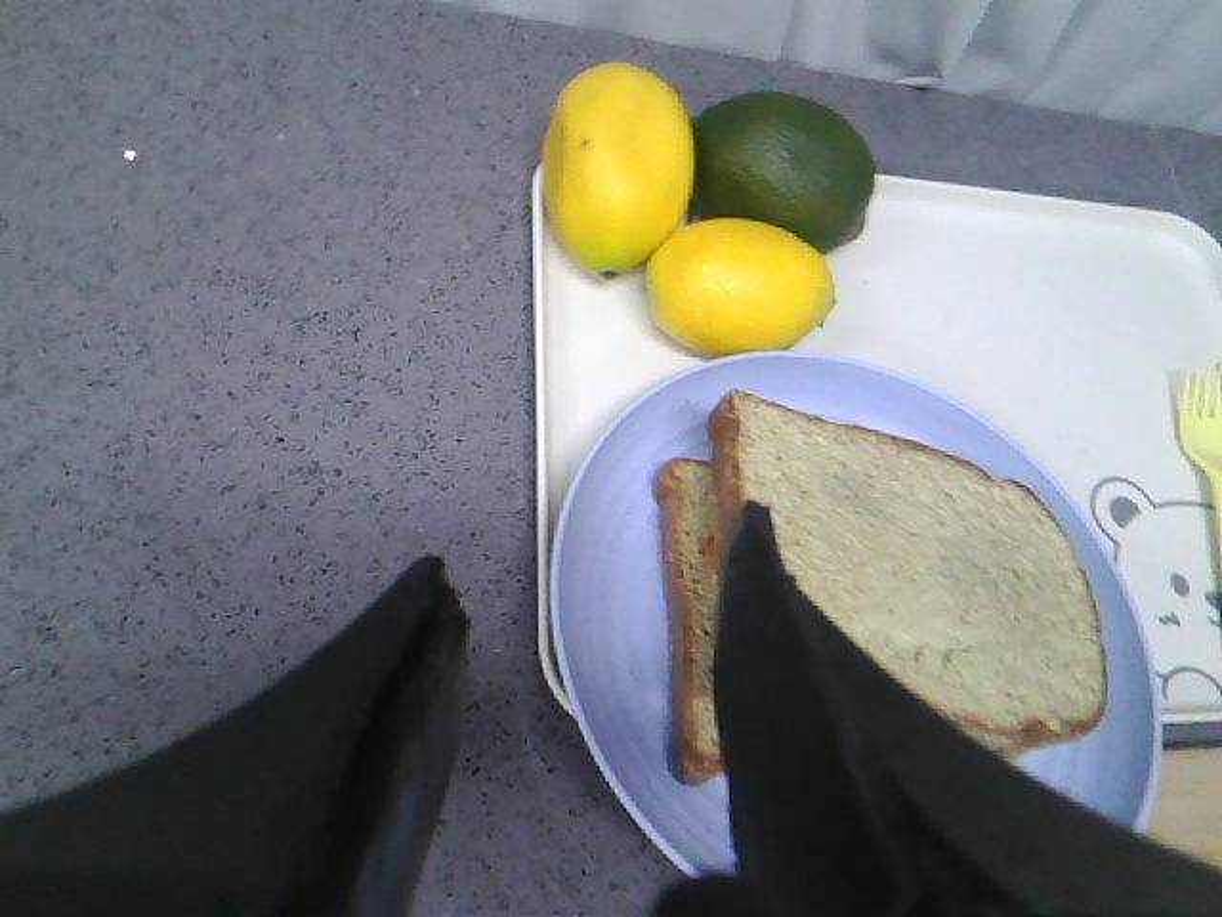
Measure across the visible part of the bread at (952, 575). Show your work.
Physical span ~ 15.9 cm
Opposite edges: (731, 392), (1103, 700)
Apparent span = sqrt((1103 - 731)**2 + (700 - 392)**2) = 483 px
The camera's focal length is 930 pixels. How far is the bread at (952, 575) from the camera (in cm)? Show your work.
Depth = focal length * physical span / apparent span = 930 * 15.9 / 483 = 30.6 cm
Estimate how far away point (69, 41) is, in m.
0.397
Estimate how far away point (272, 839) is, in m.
0.064
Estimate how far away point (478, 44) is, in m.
0.455
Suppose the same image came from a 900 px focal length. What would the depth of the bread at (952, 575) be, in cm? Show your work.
Depth = focal length * physical span / apparent span = 900 * 15.9 / 483 = 29.6 cm
